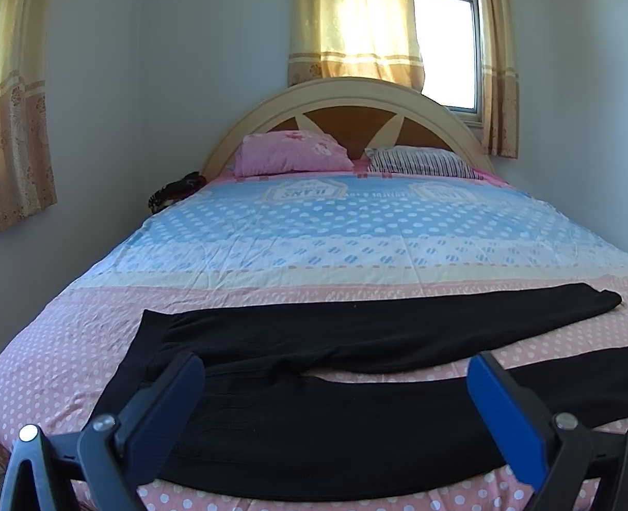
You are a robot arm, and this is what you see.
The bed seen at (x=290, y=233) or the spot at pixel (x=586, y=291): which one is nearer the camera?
The spot at pixel (x=586, y=291).
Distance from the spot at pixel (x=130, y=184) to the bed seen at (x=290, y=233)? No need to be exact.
162 cm.
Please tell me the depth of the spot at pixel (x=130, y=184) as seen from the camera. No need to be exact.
183 cm.
